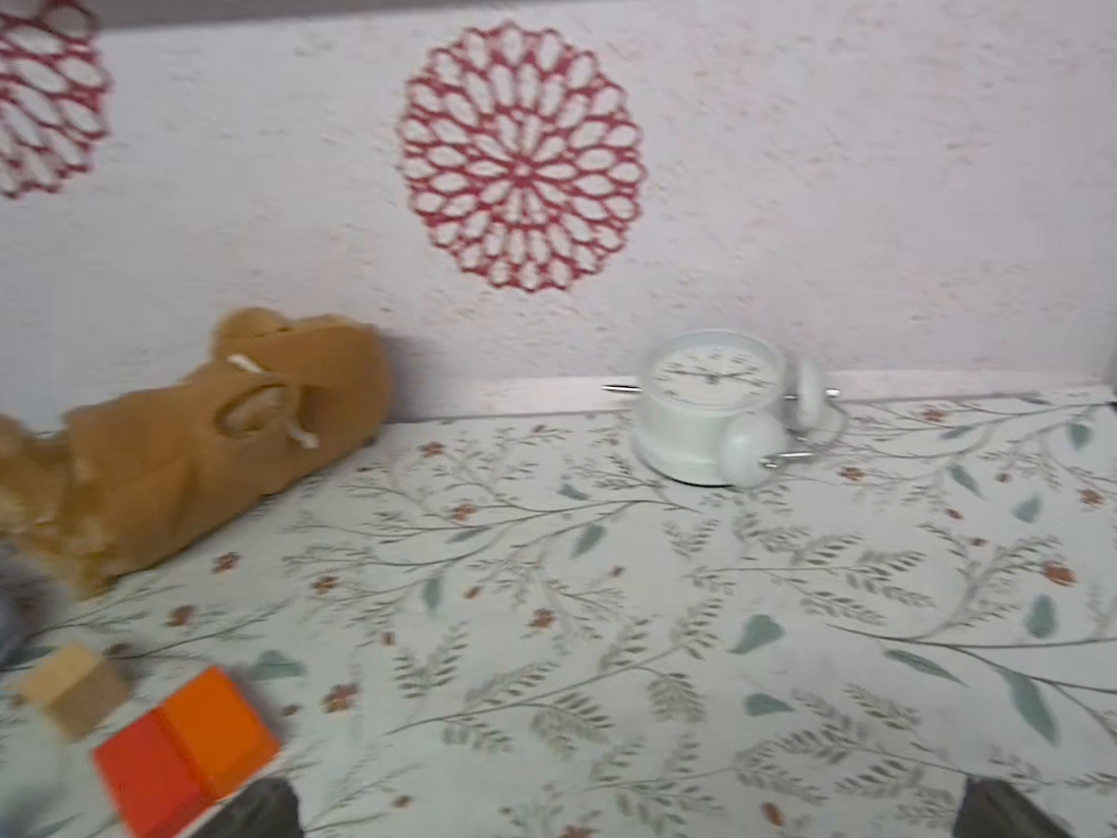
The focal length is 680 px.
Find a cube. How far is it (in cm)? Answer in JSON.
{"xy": [72, 685], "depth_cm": 33.4}
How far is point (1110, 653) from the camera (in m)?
0.342
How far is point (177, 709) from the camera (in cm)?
33.6
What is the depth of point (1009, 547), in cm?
40.1
